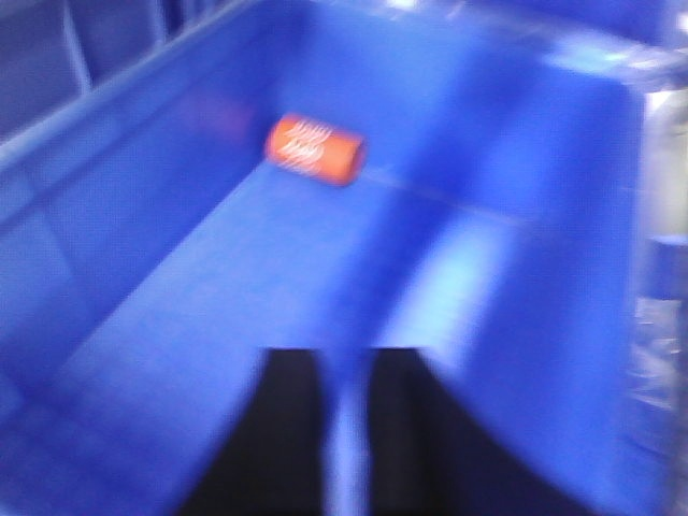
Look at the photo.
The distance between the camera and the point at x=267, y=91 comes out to 458 mm.
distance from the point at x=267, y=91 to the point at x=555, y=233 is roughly 267 mm
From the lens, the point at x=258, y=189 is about 481 mm away.
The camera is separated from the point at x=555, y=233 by 426 mm.
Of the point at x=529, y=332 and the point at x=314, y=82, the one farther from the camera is the point at x=314, y=82.
